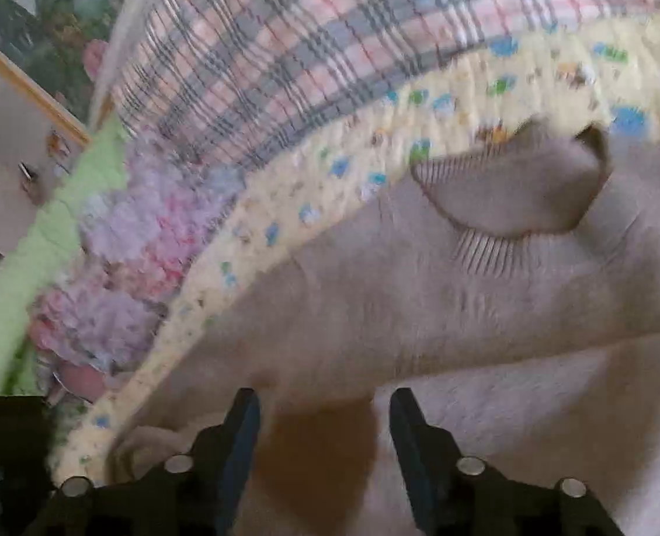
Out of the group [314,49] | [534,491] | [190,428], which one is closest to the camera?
[534,491]

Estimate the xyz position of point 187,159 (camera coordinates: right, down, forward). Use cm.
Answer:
(-26.8, -21.1, 62.7)

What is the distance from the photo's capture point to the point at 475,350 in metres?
0.163

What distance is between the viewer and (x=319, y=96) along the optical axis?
414mm

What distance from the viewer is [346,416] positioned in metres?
0.189

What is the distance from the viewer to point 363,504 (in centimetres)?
14.6

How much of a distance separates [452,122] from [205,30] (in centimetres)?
33.0

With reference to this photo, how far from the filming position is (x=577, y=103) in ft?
0.610

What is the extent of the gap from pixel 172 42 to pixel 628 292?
0.560 metres

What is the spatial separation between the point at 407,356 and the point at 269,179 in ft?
1.266

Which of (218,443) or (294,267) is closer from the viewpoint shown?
(218,443)

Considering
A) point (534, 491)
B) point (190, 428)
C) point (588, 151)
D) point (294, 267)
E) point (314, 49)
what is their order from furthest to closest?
point (314, 49) > point (294, 267) > point (190, 428) > point (588, 151) > point (534, 491)

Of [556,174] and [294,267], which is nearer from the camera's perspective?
[556,174]

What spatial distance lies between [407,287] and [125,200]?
55.6 centimetres

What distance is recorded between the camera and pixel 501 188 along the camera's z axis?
0.197m

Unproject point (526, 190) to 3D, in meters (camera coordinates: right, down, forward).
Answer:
(0.112, -0.047, 0.182)

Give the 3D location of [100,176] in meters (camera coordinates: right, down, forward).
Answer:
(-0.444, -0.192, 0.587)

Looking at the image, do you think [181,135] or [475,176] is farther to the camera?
[181,135]

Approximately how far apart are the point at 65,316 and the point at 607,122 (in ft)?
2.414

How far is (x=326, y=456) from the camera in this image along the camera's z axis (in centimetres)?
17.9

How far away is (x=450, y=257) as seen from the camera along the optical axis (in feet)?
0.674

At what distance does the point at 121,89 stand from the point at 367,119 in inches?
19.23

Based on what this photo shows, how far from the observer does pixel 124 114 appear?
0.577 metres
